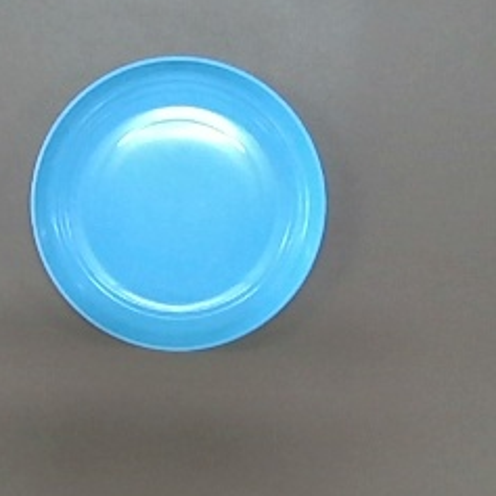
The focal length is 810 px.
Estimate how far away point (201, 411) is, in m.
0.59
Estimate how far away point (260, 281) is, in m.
0.57
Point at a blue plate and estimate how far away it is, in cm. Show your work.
Pixel: (181, 189)
Edge pixels: (32, 204), (325, 204)
Apparent span = 325 − 32 = 293 px
True span ≈ 19.7 cm
Depth = focal length × true span ÷ apparent span = 810 × 19.7 ÷ 293 = 54.5 cm
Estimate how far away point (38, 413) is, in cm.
59.0
